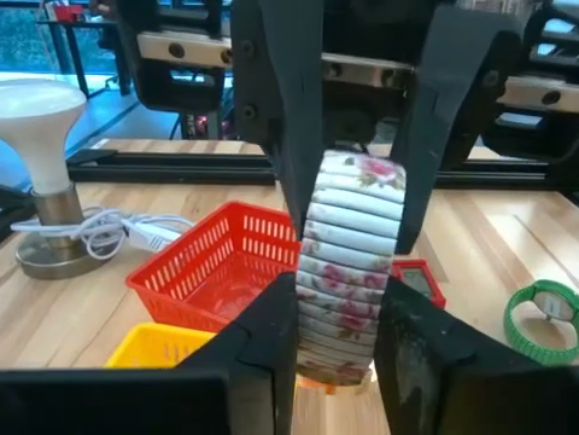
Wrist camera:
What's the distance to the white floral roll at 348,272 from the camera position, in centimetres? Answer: Approx. 8.8 centimetres
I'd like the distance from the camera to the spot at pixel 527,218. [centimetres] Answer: Approx. 49.6 centimetres
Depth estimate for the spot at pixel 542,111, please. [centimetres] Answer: Approx. 15.3 centimetres
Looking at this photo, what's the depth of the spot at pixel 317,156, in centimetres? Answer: Approx. 10.5 centimetres
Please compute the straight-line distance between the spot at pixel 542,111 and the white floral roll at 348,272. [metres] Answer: Approx. 0.123 metres
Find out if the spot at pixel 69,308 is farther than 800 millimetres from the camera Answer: Nope
